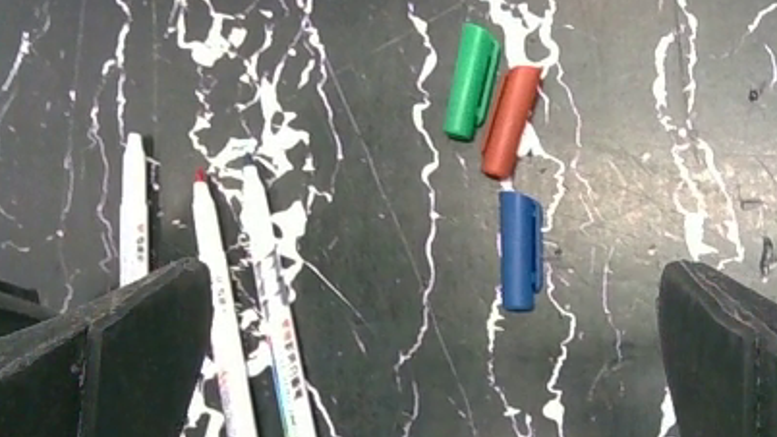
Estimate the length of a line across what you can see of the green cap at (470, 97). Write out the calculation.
Actual size ≈ 4.2 cm
Edge pixels: (462, 140), (484, 28)
Size in the image = √((484 − 462)² + (140 − 28)²) = 114 px
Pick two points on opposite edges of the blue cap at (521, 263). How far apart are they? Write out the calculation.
Actual size ≈ 4.0 cm
Edge pixels: (520, 193), (523, 309)
Size in the image = √((523 − 520)² + (309 − 193)²) = 116 px
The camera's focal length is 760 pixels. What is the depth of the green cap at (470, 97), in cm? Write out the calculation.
Distance from the camera = focal length × actual size ÷ size in the image = 760 × 4.2 ÷ 114 = 28.0 cm
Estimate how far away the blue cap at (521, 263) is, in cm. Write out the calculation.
Distance from the camera = focal length × actual size ÷ size in the image = 760 × 4.0 ÷ 116 = 26.2 cm
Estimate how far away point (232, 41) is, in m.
0.311
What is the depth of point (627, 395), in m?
0.262
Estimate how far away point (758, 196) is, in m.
0.262
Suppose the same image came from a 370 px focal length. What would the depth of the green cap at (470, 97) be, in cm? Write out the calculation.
Distance from the camera = focal length × actual size ÷ size in the image = 370 × 4.2 ÷ 114 = 13.6 cm
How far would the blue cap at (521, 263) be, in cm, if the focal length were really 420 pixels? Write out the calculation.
Distance from the camera = focal length × actual size ÷ size in the image = 420 × 4.0 ÷ 116 = 14.5 cm
